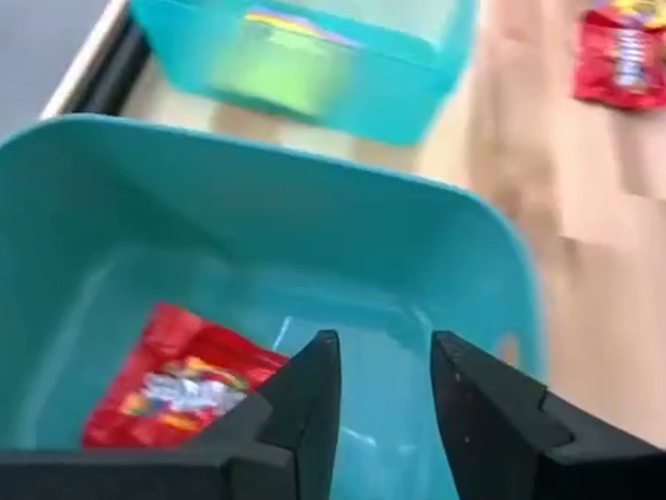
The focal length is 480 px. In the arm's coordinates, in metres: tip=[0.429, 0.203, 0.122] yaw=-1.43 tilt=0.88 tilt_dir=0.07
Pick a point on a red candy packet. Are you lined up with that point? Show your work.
Red candy packet: pixel (173, 388)
Where the gripper would land if lowered straight down: (347, 441)
Offset right in the image ≈ -0.074 m
Offset up in the image ≈ 0.018 m
Image right, in the arm's axes = (cos(yaw), sin(yaw)) = (cos(-1.43), sin(-1.43)) = (0.140, -0.990)
Image up, in the arm's axes = (-sin(yaw), cos(yaw)) = (0.990, 0.140)
Move = offset right · image right + offset up · image up = -0.074 · (0.140, -0.990) + 0.018 · (0.990, 0.140) = (0.007, 0.076) m
Target = tip + move = (0.429, 0.203) + (0.007, 0.076) = (0.436, 0.279) m
Length of the move = √(0.007² + 0.076²) = 0.076 m
Lined up (within 0.02 m)? 0.076 ≥ 0.02, so no
